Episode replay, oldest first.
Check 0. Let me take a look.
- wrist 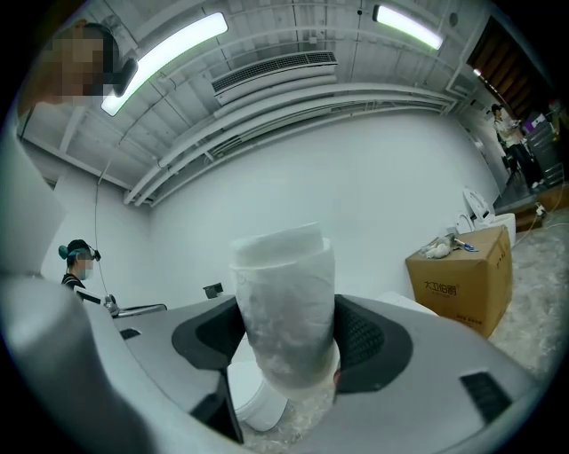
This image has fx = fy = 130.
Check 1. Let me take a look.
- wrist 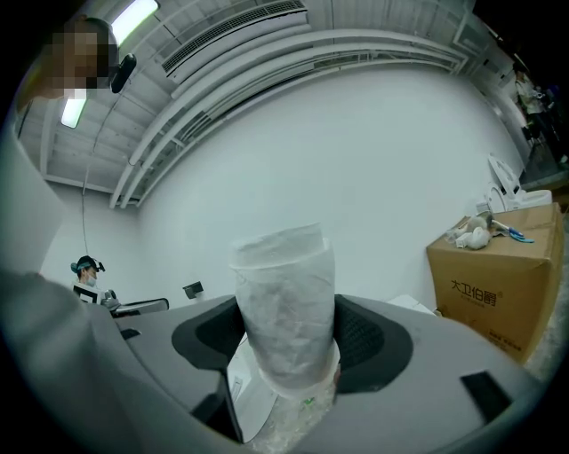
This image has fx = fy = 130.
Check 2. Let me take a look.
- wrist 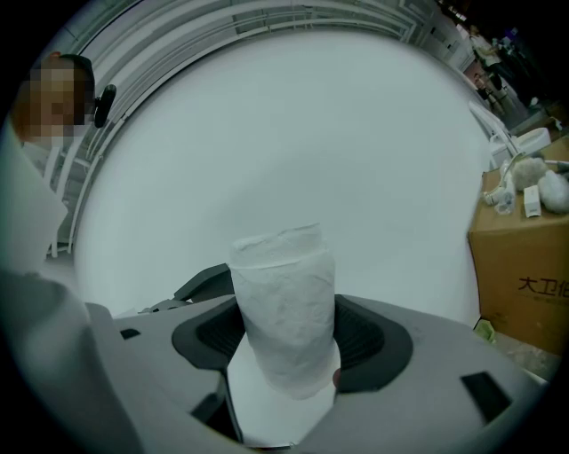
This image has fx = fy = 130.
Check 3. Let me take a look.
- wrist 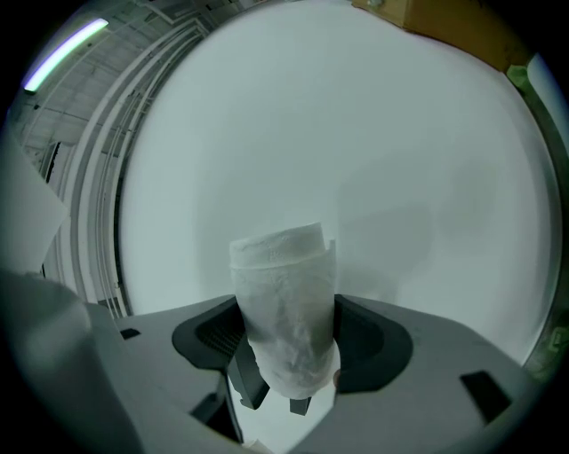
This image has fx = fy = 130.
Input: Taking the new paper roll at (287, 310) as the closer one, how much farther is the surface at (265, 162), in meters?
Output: 0.14
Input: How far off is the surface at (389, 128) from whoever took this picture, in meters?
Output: 0.15
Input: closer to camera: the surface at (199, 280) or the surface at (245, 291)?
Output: surface at (245, 291)
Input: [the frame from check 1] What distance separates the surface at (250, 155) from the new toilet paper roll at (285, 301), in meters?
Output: 1.25
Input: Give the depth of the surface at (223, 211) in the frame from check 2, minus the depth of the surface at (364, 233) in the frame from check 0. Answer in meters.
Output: -0.88
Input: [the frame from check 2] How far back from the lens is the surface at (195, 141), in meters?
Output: 0.38
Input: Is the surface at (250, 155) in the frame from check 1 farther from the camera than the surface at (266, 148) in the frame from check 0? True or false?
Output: false
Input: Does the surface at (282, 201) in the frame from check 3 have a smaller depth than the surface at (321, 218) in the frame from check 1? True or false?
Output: true
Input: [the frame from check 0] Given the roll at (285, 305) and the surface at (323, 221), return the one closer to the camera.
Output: roll at (285, 305)
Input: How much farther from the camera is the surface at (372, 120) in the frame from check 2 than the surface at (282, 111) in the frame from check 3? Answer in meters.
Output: 0.14
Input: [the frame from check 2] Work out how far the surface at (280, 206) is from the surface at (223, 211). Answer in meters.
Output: 0.16
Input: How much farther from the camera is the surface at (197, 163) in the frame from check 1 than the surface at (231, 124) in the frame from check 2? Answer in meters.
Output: 0.84
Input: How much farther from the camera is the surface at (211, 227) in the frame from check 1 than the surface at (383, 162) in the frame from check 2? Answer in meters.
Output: 0.81
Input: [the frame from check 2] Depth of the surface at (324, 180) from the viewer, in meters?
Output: 0.34
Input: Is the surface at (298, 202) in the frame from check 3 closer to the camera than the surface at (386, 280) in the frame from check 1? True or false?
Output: true
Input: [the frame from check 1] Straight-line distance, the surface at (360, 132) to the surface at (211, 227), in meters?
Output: 1.53
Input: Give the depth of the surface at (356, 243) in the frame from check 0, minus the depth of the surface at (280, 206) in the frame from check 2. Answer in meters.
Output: 0.88
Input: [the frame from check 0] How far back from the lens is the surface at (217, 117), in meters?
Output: 1.08
